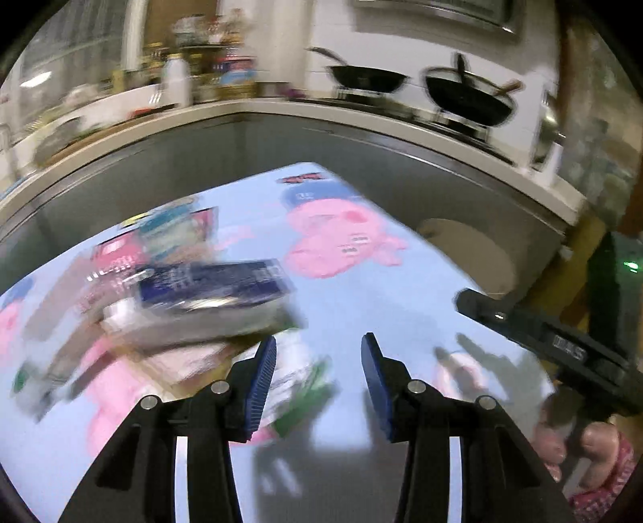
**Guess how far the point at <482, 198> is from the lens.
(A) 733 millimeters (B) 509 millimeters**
B

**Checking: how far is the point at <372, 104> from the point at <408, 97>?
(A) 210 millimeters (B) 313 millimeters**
B

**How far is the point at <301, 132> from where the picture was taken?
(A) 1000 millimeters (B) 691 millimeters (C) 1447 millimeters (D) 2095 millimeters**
B

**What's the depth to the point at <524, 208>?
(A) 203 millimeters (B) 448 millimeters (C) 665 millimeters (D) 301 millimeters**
B

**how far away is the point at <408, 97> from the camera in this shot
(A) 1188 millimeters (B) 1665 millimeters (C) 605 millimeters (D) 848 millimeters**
D

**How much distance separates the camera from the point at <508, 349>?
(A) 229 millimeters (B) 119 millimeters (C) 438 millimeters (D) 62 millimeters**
A

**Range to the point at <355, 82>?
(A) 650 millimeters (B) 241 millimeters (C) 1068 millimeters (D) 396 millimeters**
A

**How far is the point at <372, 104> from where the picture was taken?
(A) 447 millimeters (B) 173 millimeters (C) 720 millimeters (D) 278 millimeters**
C

